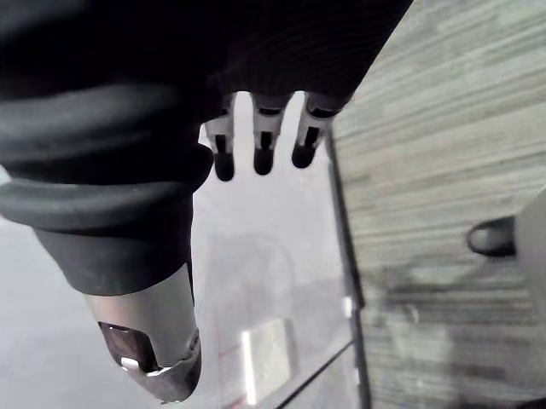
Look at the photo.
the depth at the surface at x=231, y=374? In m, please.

About 0.284 m

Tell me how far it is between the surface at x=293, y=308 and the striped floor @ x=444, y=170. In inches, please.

About 15.5 in

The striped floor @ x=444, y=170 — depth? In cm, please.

About 50.1 cm

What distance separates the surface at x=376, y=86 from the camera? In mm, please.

About 595 mm

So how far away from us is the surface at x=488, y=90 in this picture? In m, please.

About 0.465 m

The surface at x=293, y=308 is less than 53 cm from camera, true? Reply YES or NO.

YES

